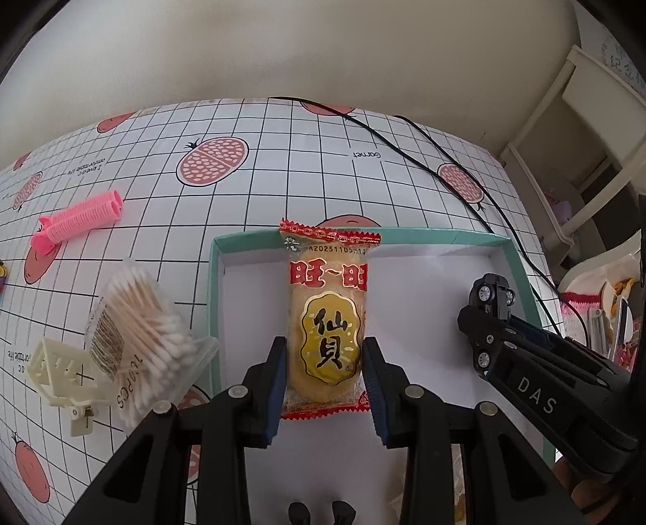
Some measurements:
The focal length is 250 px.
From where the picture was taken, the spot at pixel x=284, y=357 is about 10.3 centimeters away.
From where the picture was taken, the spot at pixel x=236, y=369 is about 12.6 centimeters away.
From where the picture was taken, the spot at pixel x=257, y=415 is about 6.6 centimeters away.
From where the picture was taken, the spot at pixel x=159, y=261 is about 14.9 centimeters away.
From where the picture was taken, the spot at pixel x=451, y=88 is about 29.5 centimeters away.
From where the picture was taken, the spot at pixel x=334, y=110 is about 25.9 centimeters away.
